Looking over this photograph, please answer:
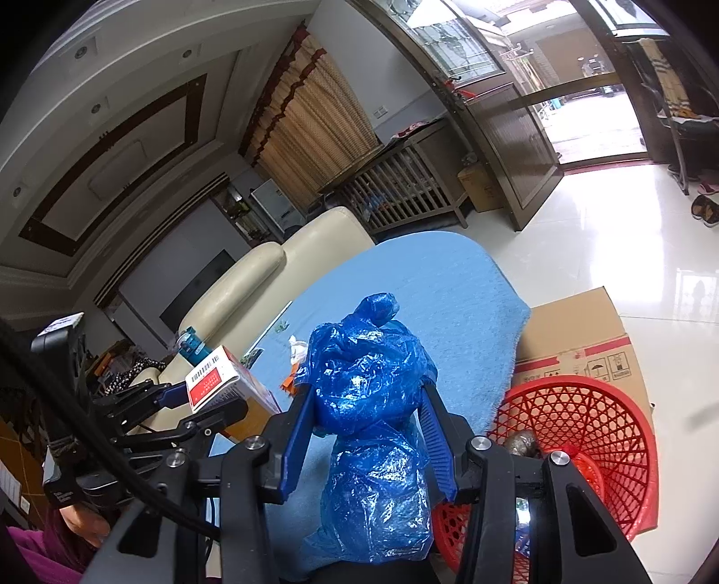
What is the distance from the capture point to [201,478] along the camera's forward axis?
0.217ft

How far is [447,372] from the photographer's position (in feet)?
0.955

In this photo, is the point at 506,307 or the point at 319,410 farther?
the point at 506,307

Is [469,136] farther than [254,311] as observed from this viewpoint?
Yes

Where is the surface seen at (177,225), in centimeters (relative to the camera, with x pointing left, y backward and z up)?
(311.9, -367.4, 152.8)

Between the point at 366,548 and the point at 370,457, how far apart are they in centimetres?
4.1

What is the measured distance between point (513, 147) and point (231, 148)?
4639 mm

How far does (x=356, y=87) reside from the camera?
2.139m

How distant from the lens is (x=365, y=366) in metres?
0.126

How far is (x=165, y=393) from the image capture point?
192mm

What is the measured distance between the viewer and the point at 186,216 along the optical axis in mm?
3741

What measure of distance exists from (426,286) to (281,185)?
4.640 metres

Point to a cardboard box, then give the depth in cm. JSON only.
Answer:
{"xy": [580, 333], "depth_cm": 36.9}

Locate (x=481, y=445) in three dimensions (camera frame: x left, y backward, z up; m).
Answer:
(-0.038, -0.077, -0.041)

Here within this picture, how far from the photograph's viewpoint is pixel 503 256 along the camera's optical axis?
142.7 cm

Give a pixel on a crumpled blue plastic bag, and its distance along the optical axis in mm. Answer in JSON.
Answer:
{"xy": [369, 382], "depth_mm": 122}

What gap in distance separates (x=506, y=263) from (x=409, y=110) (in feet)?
6.060

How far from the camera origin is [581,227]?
44.18 inches

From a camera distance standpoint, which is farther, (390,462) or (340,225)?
(340,225)
